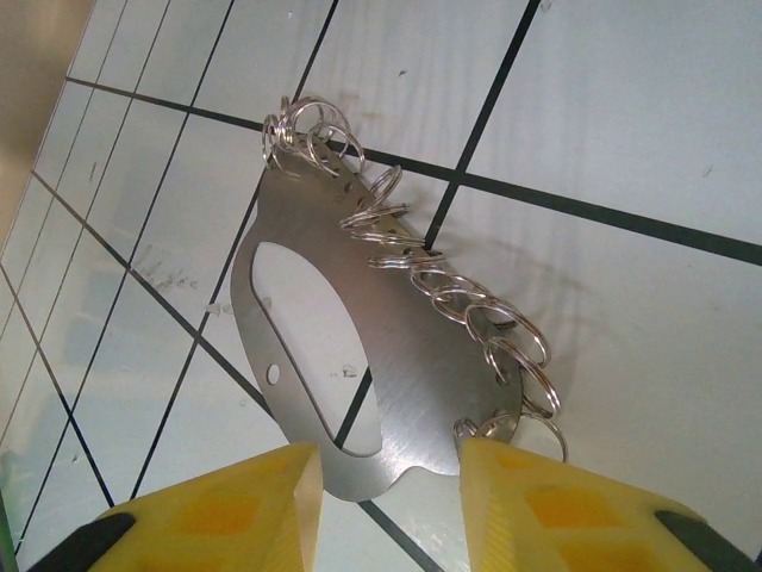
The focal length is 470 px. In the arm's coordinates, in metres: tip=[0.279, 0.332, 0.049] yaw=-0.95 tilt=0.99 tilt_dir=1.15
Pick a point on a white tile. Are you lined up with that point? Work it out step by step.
White tile: pixel (151, 125)
Where the gripper would land if lowered vertically: (478, 461)
Offset right in the image ~ -0.209 m
Offset up in the image ~ 0.207 m
Image right, in the arm's axes = (cos(yaw), sin(yaw)) = (cos(-0.95), sin(-0.95)) = (0.582, -0.813)
Image up, in the arm's axes = (-sin(yaw), cos(yaw)) = (0.813, 0.582)
Move = offset right * image right + offset up * image up = -0.209 * (0.582, -0.813) + 0.207 * (0.813, 0.582) = (0.047, 0.290) m
New position = tip + move = (0.279, 0.332) + (0.047, 0.290) = (0.326, 0.622) m
Distance to move = sqrt(0.047**2 + 0.290**2) = 0.294 m
Lined up (within 0.02 m)? 0.294 >= 0.02, so no
